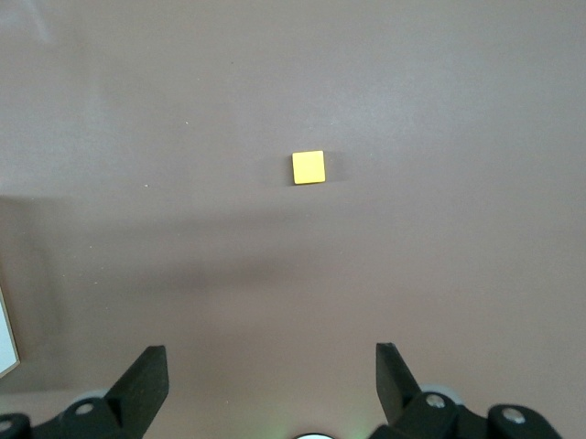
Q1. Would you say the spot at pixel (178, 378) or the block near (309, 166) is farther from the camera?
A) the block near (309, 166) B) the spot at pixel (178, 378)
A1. B

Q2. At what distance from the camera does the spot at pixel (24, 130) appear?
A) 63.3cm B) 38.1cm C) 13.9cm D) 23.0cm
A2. A

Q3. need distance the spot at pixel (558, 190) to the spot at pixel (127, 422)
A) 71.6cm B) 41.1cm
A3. A

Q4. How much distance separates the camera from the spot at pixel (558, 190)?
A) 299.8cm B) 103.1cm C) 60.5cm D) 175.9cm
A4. C

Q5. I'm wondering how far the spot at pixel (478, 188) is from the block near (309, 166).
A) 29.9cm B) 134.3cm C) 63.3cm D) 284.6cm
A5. A

